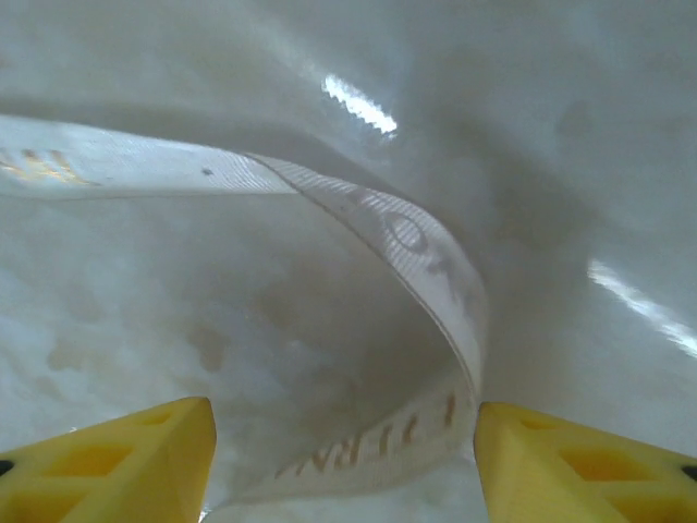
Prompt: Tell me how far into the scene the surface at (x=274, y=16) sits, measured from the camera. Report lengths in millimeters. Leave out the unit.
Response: 79

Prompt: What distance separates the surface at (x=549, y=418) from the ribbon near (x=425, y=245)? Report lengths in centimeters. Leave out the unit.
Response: 4.1

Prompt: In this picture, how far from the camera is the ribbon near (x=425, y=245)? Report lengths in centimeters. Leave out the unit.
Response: 8.6

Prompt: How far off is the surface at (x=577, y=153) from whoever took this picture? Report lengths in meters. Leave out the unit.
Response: 0.077

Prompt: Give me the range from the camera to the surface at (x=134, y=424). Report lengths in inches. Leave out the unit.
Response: 3.1

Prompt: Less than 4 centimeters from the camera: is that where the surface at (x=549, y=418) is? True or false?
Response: false

